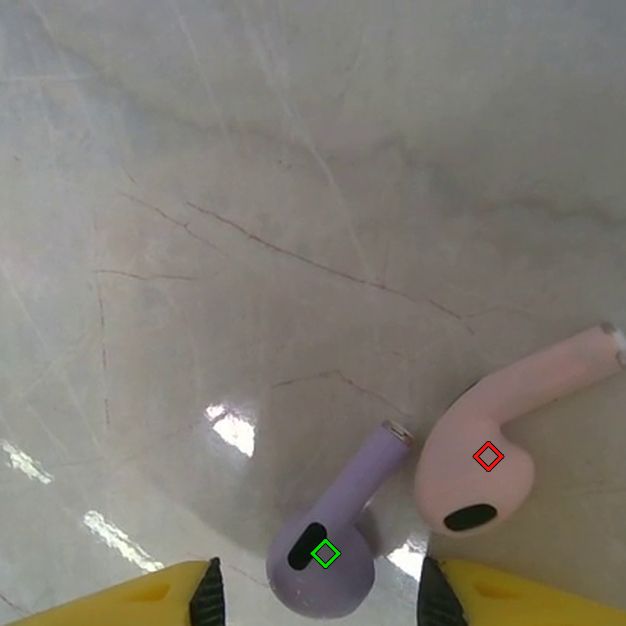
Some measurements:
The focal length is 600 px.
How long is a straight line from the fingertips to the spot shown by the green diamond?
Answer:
around 1.1 cm
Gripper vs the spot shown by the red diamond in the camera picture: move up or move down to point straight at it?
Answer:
up
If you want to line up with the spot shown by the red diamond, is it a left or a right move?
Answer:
right
